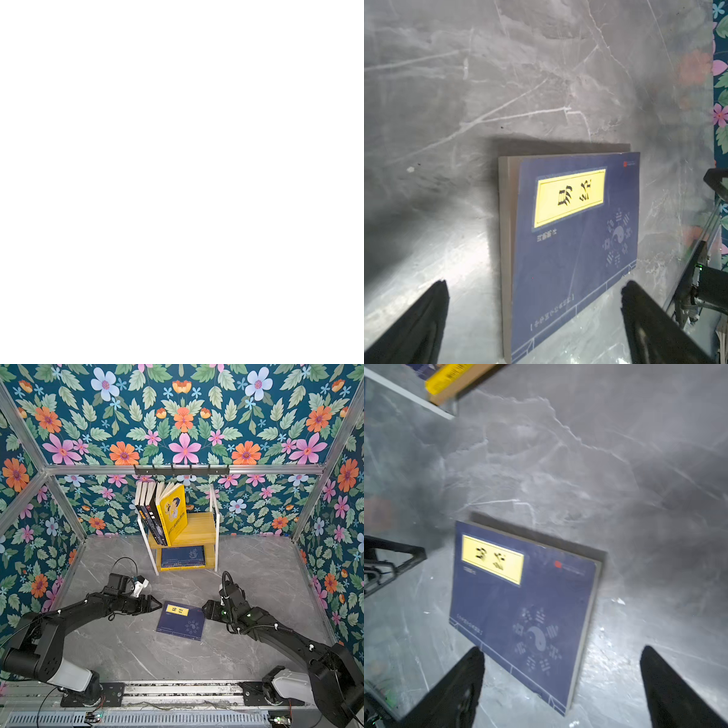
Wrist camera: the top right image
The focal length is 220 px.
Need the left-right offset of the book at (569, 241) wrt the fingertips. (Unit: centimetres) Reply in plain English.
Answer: Something like 2.8 centimeters to the right.
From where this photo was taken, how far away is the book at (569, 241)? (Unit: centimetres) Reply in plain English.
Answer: Its depth is about 18.0 centimeters.
